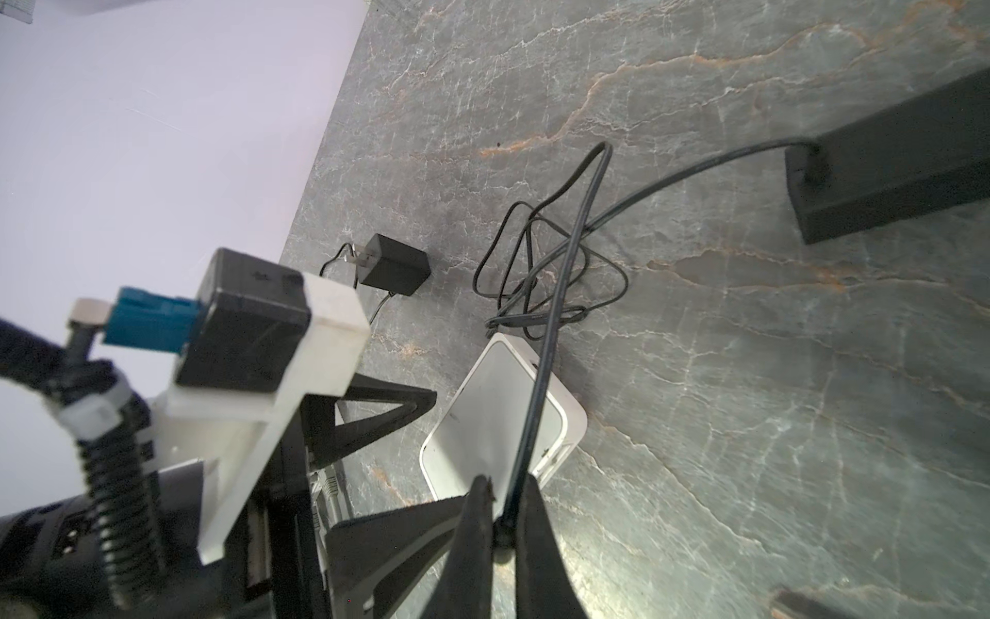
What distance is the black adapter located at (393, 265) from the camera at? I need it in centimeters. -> 27.6 centimeters.
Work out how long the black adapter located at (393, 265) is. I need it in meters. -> 0.057 meters.
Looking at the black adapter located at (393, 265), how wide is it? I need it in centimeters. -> 4.0 centimeters.
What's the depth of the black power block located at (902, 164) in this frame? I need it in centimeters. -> 11.0 centimeters.
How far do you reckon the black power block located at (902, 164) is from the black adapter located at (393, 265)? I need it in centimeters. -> 27.1 centimeters.
